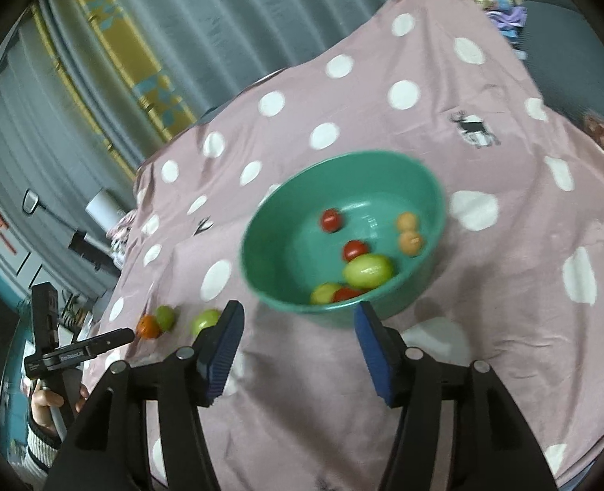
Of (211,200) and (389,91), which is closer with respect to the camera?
(389,91)

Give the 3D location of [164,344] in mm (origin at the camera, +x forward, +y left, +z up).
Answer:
(330, 228, -164)

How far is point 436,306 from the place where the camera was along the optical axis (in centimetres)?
18.6

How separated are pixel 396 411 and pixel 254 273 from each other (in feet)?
0.601

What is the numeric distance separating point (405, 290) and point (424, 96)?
0.418 metres

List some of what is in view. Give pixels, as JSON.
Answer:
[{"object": "green bowl", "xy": [341, 240]}]

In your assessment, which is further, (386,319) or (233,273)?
(233,273)

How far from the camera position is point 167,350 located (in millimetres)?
319

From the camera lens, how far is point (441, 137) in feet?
1.140

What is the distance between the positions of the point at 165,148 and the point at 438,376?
85.9 centimetres

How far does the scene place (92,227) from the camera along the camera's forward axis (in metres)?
1.249

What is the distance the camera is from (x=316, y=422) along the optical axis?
163mm

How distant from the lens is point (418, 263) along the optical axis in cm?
14.7

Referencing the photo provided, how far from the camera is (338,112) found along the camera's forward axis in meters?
0.490

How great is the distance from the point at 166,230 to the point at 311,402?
0.640 m

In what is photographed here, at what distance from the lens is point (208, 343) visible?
7.9 cm

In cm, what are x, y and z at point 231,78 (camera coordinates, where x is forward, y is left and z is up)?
(83.3, 30.5, 72.1)

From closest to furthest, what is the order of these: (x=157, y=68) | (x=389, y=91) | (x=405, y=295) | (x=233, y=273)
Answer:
(x=405, y=295)
(x=233, y=273)
(x=389, y=91)
(x=157, y=68)
